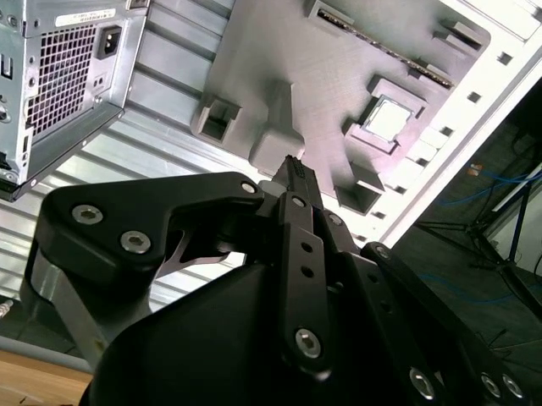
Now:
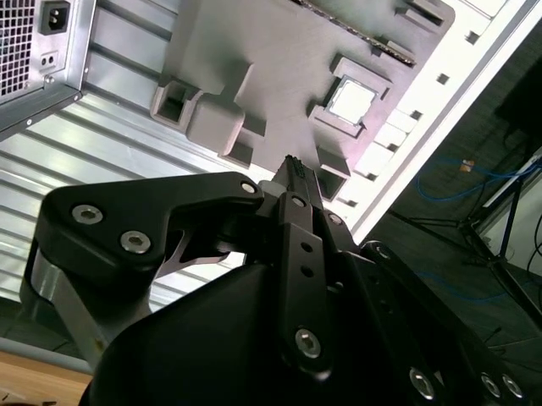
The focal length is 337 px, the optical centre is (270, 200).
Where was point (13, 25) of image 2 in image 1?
[77, 54]
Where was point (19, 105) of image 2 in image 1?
[74, 126]
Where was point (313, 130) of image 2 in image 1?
[348, 147]
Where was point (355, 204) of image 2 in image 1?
[383, 216]
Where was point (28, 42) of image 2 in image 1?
[86, 68]
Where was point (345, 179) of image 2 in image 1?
[379, 194]
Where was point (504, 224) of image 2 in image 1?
[512, 228]
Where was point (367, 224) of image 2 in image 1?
[393, 236]
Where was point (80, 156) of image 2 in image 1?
[117, 169]
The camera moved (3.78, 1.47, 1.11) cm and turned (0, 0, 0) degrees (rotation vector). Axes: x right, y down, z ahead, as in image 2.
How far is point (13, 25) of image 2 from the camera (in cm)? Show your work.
In image 1: (77, 54)
Lens distortion: small
Corrected for the turn = (77, 54) rotated by (0, 0, 0) degrees = (77, 54)
Parallax in x = 77 - 13 = 64 px
Pixels from centre = 77 - 270 = -193 px
Depth = (focal length · move right - pixels from centre · move ahead) / parallax = (337 · 3.78 - (-193) · 1.11) / 64 = (1273.86 - (-214.23)) / 64 = 1488.09 / 64 = 23.3 cm
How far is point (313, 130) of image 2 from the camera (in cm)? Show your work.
In image 1: (348, 147)
Lens distortion: small
Corrected for the turn = (348, 147) rotated by (0, 0, 0) degrees = (348, 147)
Parallax in x = 348 - 313 = 35 px
Pixels from centre = 348 - 270 = 78 px
Depth = (focal length · move right - pixels from centre · move ahead) / parallax = (337 · 3.78 - 78 · 1.11) / 35 = (1273.86 - 86.58) / 35 = 1187.28 / 35 = 33.9 cm
